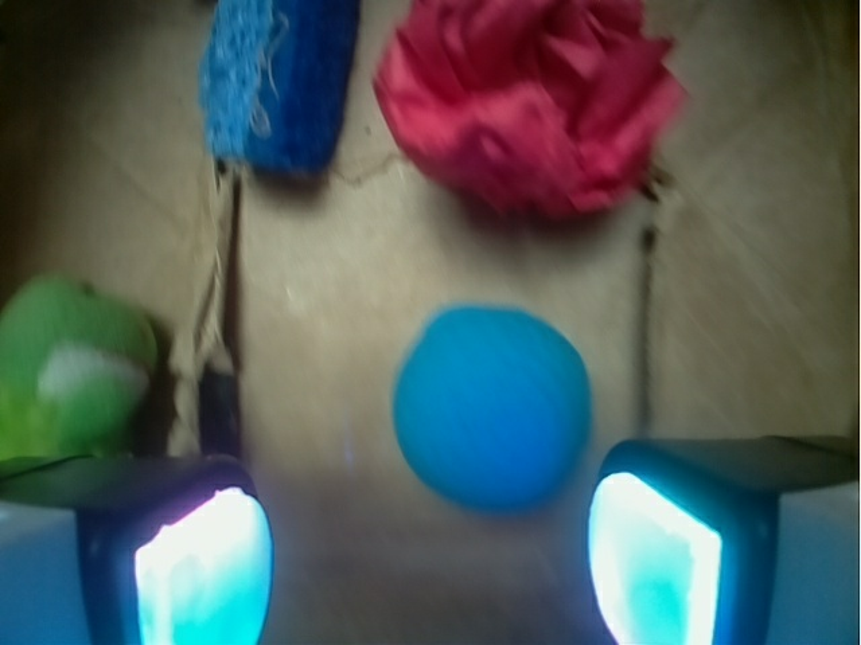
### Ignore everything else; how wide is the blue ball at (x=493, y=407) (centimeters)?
3.7 cm

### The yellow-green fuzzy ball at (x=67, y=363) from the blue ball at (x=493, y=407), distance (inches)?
3.2 in

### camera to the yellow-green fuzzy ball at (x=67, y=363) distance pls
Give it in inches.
3.2 in

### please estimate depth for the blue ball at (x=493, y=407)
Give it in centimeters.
8.0 cm

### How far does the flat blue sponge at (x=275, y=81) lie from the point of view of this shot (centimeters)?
8.9 cm

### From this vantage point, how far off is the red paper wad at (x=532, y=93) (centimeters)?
7.0 cm

